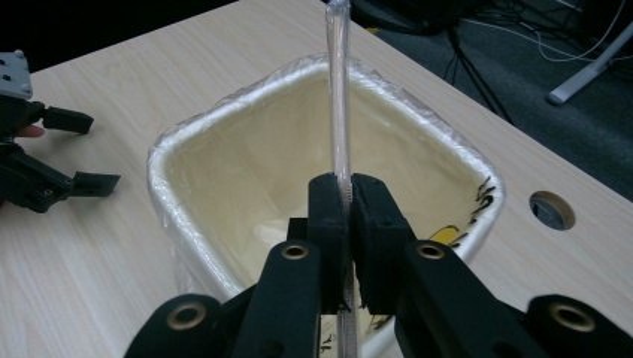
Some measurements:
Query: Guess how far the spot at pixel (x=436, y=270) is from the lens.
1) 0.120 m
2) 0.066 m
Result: 2)
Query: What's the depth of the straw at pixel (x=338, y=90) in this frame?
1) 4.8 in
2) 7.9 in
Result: 1)
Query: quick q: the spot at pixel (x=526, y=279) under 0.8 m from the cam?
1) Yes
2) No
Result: 1)
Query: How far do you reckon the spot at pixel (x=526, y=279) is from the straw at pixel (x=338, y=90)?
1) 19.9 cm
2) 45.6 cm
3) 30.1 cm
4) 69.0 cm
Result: 3)
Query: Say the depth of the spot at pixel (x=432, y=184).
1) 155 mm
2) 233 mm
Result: 2)
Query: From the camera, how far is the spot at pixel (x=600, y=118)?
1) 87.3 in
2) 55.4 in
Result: 2)
